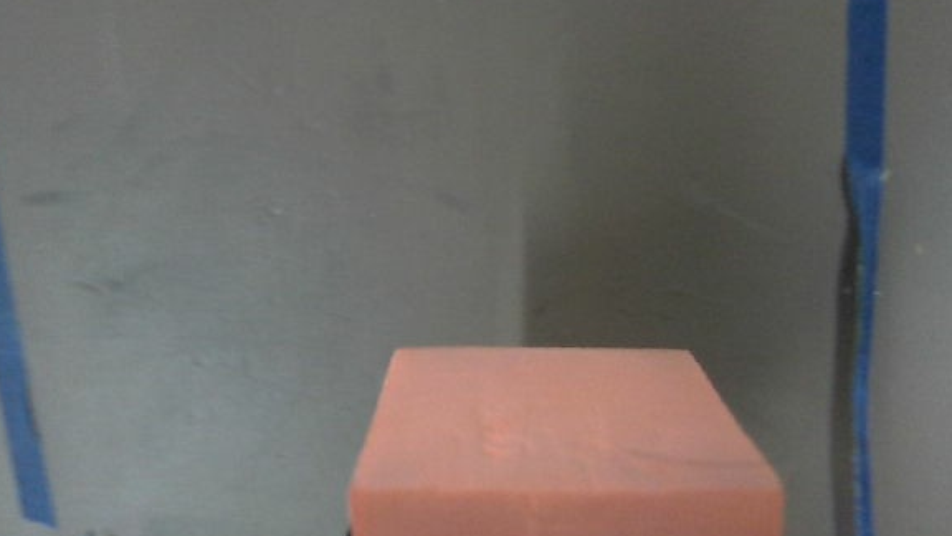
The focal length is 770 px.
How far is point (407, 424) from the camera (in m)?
0.123
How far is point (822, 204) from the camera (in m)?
0.201
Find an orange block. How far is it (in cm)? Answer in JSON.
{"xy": [554, 492], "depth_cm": 10.4}
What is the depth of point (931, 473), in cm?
21.5
